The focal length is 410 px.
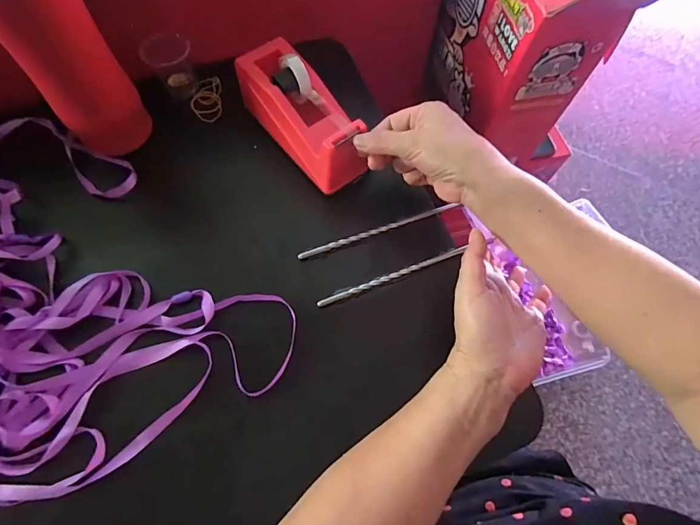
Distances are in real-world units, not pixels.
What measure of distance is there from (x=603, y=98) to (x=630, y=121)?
141 mm

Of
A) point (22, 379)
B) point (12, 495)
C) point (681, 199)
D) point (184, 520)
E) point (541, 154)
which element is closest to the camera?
point (12, 495)

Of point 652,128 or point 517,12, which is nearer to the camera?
point 517,12

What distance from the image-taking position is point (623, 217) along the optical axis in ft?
4.422

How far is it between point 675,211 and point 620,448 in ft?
2.709

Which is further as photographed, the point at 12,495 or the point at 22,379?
the point at 22,379

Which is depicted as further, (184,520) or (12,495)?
(184,520)

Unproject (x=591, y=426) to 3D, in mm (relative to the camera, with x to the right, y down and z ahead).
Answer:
(630, 426, 1069)

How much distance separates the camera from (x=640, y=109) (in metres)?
1.547

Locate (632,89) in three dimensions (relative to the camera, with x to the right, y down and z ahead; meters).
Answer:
(1.127, -0.694, 1.598)

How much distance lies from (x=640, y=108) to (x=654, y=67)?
0.324 m

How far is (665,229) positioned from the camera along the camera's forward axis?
1.338 m

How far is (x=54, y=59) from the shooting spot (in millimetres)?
336

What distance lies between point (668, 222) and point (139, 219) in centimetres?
156.7

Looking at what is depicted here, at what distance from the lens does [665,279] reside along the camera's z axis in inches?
11.26

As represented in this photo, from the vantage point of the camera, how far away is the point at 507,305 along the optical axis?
0.335m

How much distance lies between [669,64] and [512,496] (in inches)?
82.65

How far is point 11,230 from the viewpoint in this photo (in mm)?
383

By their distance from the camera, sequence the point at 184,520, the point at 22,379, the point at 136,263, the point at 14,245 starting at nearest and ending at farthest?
the point at 22,379 < the point at 14,245 < the point at 136,263 < the point at 184,520

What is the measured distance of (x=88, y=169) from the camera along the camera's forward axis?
0.420m

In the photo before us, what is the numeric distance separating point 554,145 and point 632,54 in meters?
1.465

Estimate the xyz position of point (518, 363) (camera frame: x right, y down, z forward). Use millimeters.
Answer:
(124, 74, 302)

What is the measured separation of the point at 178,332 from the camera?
356 mm
